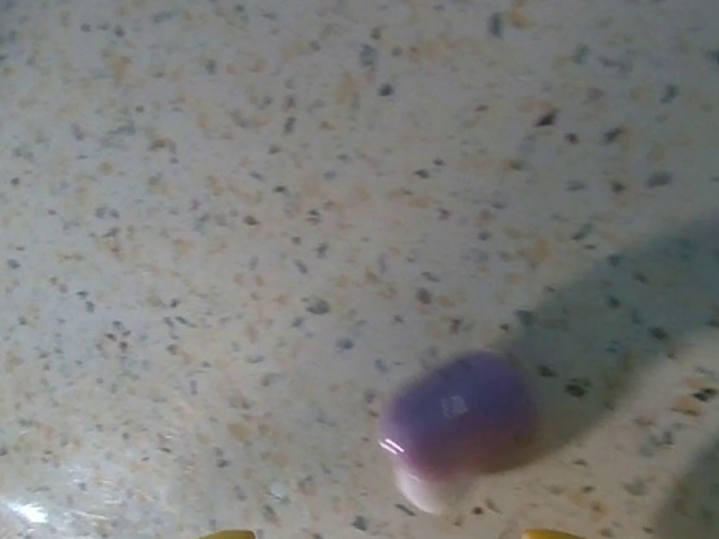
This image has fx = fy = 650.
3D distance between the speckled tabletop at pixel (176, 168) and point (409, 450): 7.1 cm
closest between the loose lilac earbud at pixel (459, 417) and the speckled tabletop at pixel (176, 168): The loose lilac earbud
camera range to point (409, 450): 10.0 cm
